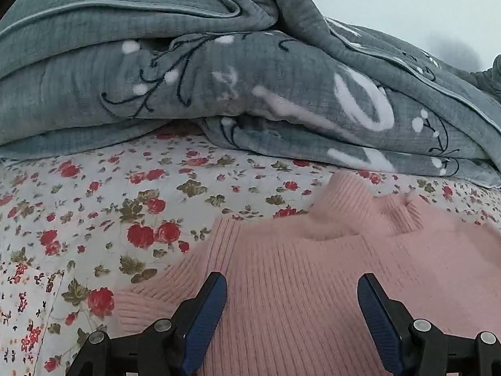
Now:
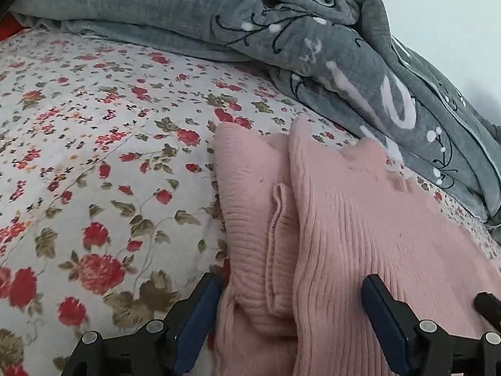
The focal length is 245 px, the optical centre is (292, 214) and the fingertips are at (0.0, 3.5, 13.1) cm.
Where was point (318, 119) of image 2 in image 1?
[271, 166]
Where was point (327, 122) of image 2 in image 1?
[284, 164]
